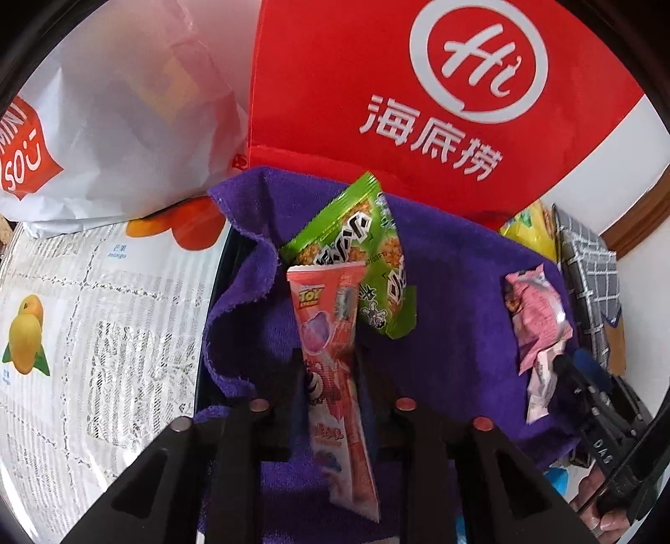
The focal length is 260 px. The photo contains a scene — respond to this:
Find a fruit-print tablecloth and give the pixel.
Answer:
(83, 314)

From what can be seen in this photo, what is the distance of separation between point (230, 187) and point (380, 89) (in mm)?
100

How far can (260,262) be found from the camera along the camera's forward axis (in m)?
0.125

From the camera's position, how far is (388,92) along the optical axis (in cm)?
10.5

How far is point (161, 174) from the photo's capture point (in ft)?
0.417

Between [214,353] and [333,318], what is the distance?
0.172 ft

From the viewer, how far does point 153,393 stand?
11.3 cm

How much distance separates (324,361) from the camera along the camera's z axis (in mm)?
100

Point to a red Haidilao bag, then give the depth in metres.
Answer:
[439, 96], 0.101 metres

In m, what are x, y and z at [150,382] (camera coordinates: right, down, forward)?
(-0.104, 0.053, 0.115)

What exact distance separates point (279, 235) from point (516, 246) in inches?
8.40

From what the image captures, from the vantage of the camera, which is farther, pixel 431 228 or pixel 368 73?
pixel 431 228

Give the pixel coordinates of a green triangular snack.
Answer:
(360, 251)

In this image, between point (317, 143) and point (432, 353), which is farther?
point (432, 353)

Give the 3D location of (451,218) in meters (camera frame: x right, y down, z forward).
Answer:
(0.094, -0.056, 0.179)

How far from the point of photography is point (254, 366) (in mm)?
130

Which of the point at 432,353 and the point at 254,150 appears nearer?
the point at 254,150

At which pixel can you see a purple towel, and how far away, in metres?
(452,293), 0.188 metres

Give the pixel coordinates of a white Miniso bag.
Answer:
(104,117)

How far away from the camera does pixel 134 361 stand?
11.6cm

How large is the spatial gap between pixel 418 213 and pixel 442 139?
60mm

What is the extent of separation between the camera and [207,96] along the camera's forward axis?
0.382ft
